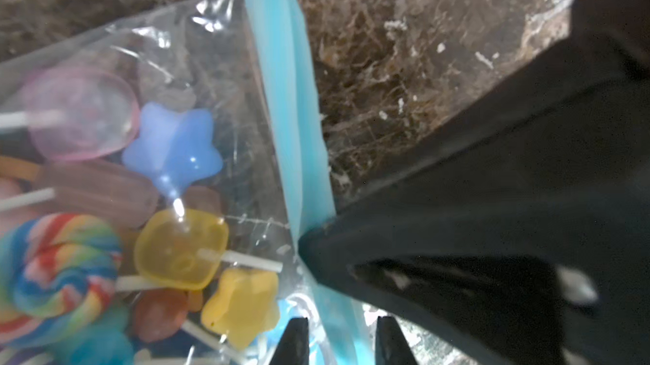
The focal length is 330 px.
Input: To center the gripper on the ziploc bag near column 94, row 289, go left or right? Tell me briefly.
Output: I'd say left.
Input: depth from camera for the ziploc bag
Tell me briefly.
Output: I'd say 75mm.
